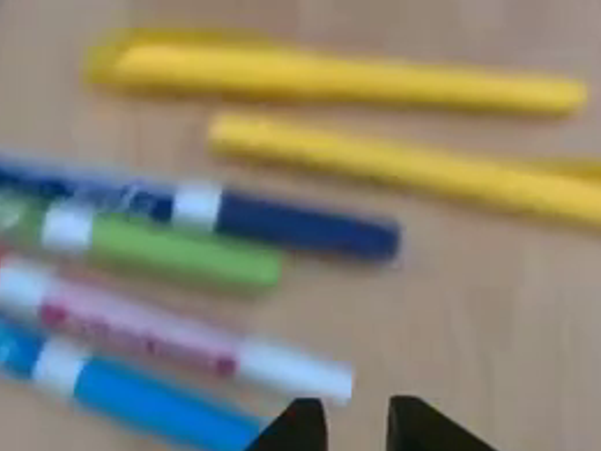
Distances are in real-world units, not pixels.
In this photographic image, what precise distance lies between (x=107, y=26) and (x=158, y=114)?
0.030m

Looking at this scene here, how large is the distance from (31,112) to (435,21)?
119 millimetres

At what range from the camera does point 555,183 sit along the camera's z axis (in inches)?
8.14

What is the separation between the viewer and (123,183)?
7.45 inches

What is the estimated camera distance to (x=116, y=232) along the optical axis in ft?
0.599

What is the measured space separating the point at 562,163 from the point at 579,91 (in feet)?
0.067

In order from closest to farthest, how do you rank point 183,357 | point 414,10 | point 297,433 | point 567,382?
1. point 297,433
2. point 183,357
3. point 567,382
4. point 414,10

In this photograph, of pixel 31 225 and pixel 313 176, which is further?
pixel 313 176

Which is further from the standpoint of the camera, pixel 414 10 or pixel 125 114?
pixel 414 10

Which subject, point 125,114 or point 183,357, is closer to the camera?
point 183,357

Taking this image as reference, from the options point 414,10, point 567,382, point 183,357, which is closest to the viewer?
point 183,357

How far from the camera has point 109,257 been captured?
0.184m

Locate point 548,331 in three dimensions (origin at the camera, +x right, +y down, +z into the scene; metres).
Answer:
(0.067, 0.029, 0.206)

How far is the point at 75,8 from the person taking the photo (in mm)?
213

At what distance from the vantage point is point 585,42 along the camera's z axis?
9.47 inches

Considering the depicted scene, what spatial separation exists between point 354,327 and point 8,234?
9.1cm

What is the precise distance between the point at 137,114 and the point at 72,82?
0.065 feet

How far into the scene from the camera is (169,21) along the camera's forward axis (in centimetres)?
21.6

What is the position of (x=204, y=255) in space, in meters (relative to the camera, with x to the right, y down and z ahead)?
(-0.024, 0.008, 0.184)

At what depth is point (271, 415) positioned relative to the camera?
0.182 m

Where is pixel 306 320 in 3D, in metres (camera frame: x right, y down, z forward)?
(0.001, 0.025, 0.195)

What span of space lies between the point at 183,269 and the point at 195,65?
0.181ft

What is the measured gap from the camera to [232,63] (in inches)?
7.98
